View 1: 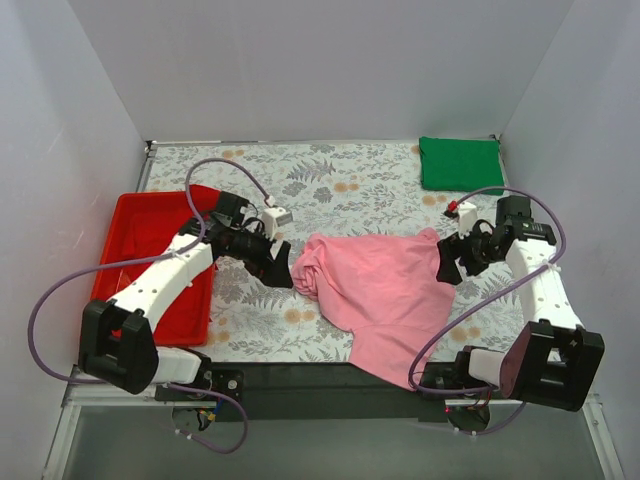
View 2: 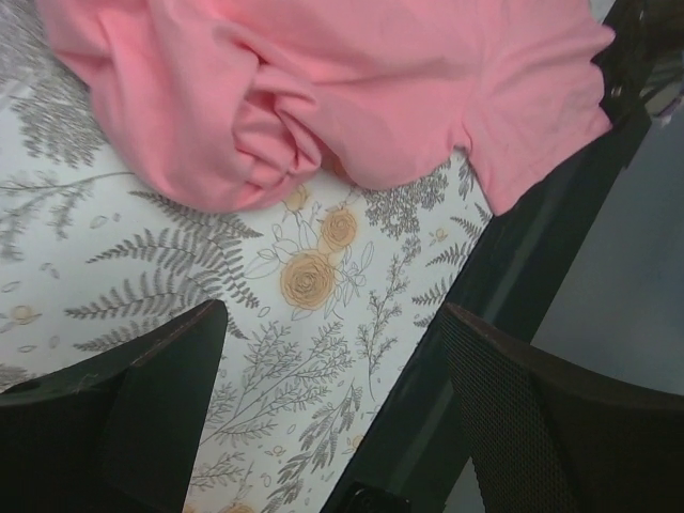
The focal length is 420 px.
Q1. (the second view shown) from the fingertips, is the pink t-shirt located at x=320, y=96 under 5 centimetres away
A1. No

